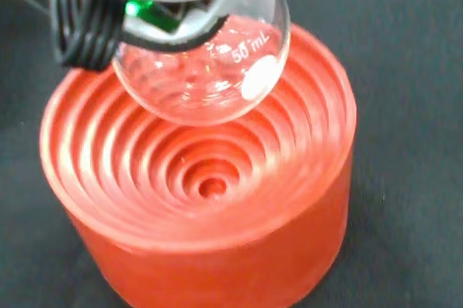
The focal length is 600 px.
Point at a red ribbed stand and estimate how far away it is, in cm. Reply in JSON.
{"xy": [213, 225], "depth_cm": 16.5}
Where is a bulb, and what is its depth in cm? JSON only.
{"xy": [206, 85], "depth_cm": 16.4}
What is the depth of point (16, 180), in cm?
23.8
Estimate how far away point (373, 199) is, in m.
0.213
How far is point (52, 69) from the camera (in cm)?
27.4
